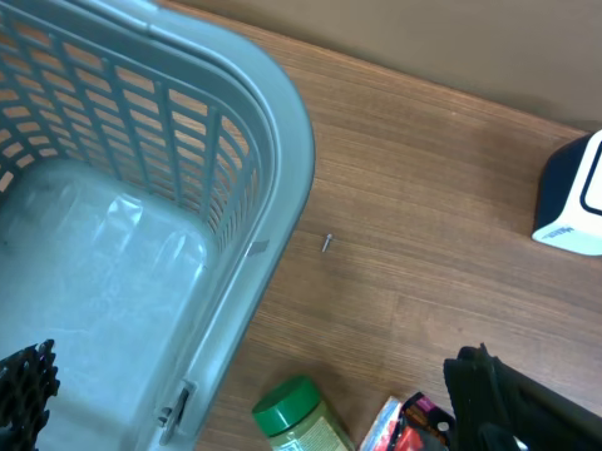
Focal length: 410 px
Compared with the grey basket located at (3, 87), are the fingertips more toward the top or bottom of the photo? Bottom
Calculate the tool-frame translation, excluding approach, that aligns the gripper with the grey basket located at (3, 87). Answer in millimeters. 196mm to the left, 31mm up
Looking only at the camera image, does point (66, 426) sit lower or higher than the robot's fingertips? Lower
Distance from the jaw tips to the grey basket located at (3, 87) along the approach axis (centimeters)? Roughly 26.6cm
